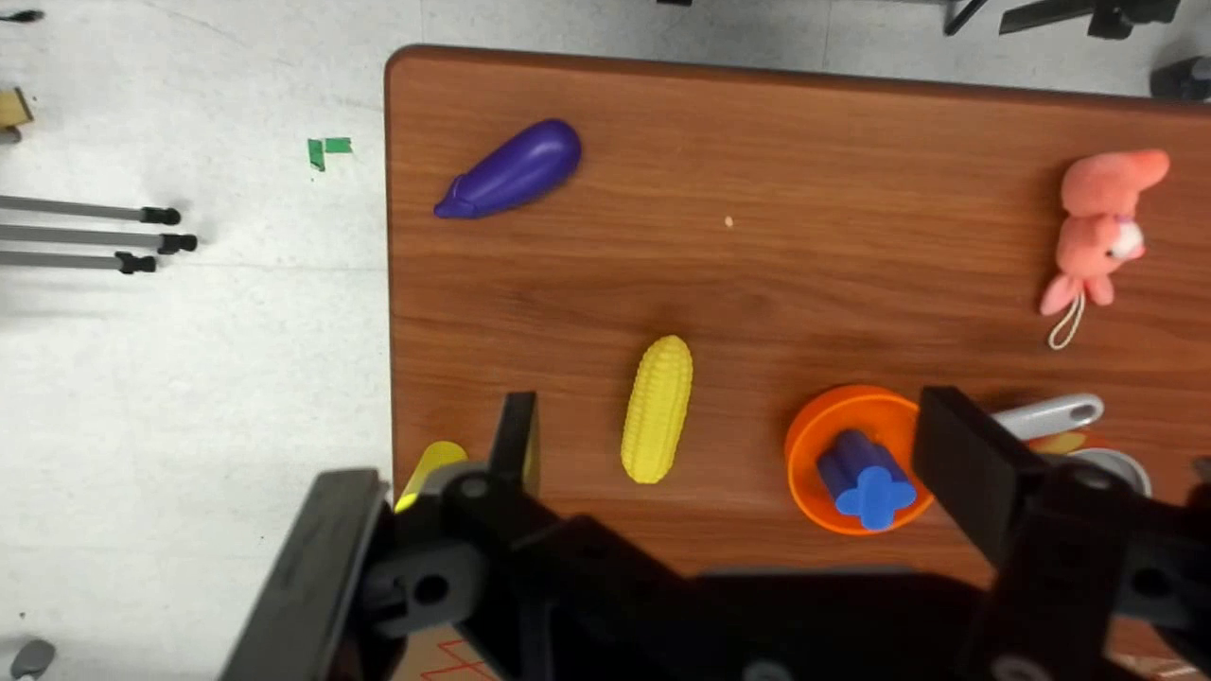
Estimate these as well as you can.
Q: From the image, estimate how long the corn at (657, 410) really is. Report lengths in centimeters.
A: 8.9 centimeters.
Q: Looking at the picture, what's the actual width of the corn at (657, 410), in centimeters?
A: 3.4 centimeters.
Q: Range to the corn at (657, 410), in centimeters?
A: 39.0 centimeters.
